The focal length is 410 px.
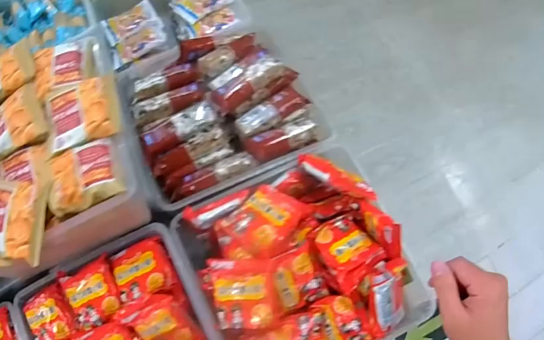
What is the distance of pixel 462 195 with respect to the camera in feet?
5.413

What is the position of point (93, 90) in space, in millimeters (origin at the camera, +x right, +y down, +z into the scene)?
(-230, -110, 487)

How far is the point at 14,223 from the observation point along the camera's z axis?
0.408 metres

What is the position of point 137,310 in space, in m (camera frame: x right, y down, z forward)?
(-0.193, 0.197, 0.532)

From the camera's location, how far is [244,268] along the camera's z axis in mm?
526

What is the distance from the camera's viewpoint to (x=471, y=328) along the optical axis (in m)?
0.330

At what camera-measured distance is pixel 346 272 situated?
534 millimetres

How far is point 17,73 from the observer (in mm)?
491

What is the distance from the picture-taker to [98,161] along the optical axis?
0.460 metres

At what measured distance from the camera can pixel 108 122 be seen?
0.477 metres

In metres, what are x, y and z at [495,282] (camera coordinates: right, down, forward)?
(0.219, 0.102, 0.339)

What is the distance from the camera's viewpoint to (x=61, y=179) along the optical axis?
43.6 centimetres
